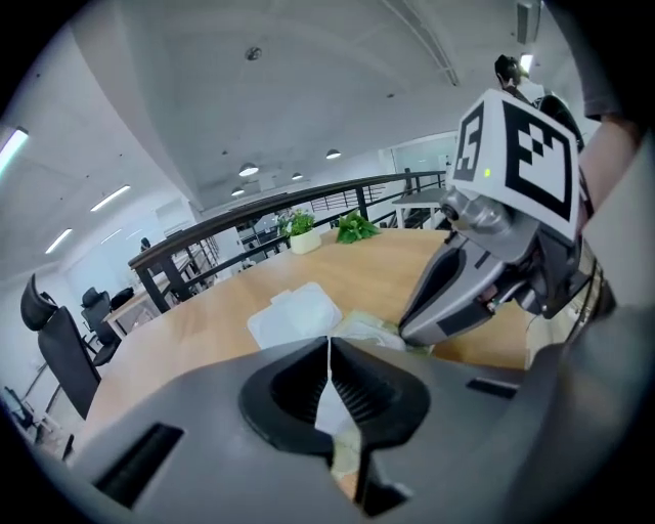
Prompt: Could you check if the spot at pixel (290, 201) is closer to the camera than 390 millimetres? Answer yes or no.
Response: No.

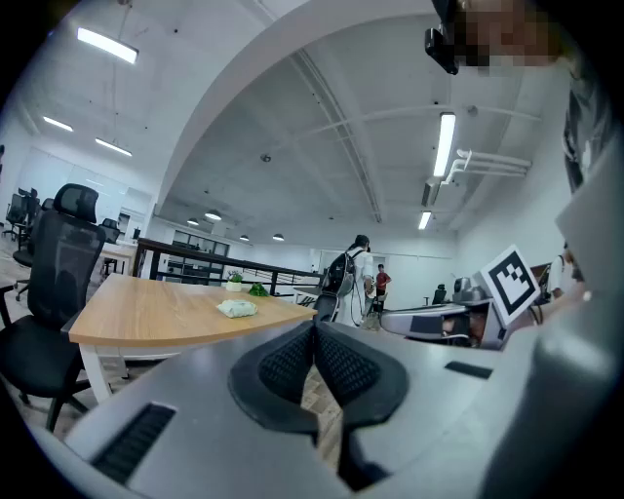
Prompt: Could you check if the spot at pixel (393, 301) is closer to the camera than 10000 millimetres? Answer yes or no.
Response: Yes.

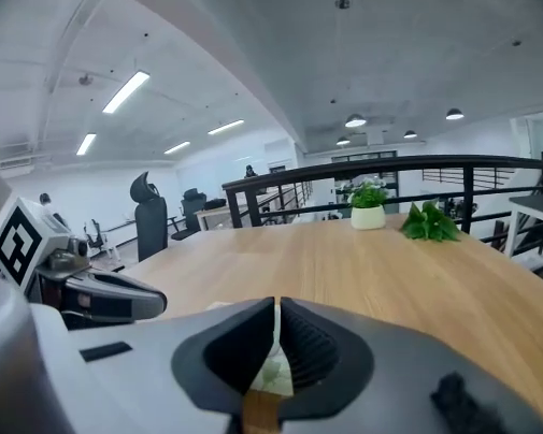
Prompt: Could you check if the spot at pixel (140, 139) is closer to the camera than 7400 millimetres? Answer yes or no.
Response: Yes.

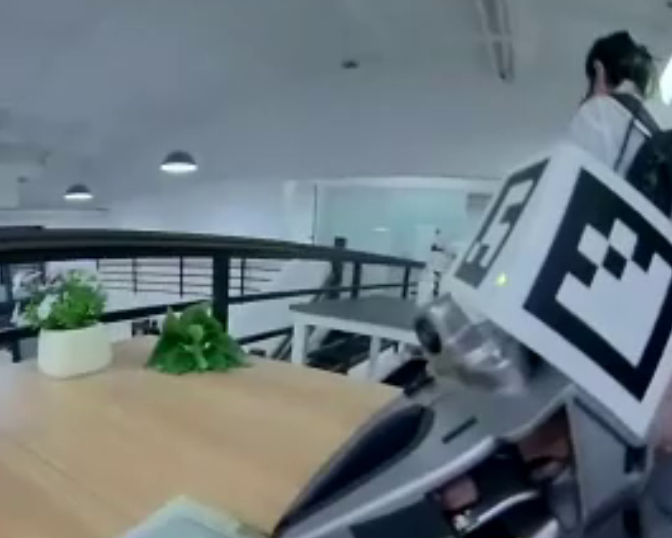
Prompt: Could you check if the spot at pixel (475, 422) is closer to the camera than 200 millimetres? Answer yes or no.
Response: Yes.

